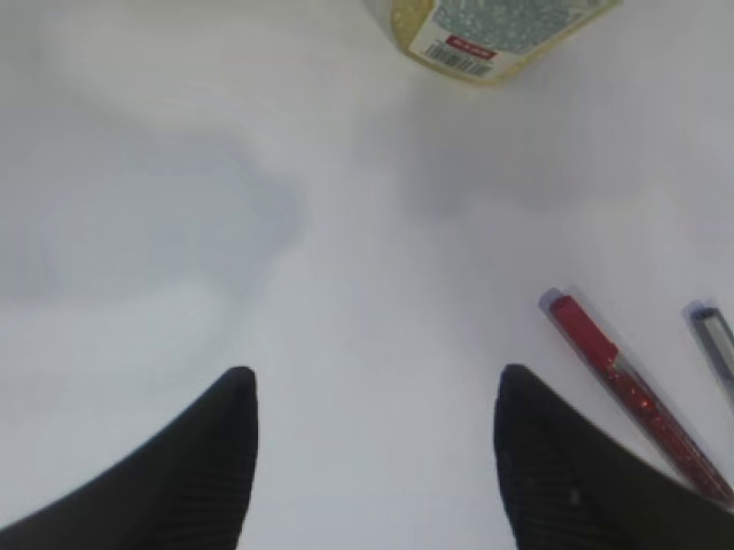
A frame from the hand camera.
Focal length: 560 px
Q: Where in the image can you see the grey glue pen?
A: (716,345)
Q: I need to know if the red glue pen is closer than 60 centimetres to the camera. Write 1 for yes and 0 for no.
A: 1
Q: Tell me the distance from the camera to the point at (639,277). (in cm) Roughly is fine. Spell it out.
A: twenty-six centimetres
Q: Please estimate how far the point at (247,50) lies from the point at (341,172). (in cm) Roughly is fine. Spell it out.
A: six centimetres
